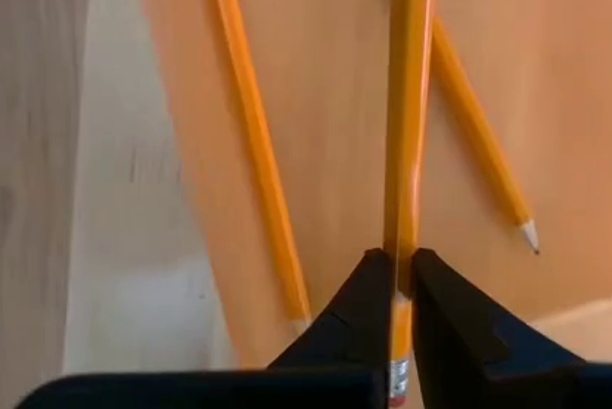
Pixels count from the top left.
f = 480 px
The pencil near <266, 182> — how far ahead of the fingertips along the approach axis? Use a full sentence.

The pencil near <266, 182> lies ahead of the gripper tips, along the gripper axis, by 40 millimeters.

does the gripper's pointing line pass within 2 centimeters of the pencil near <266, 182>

nope

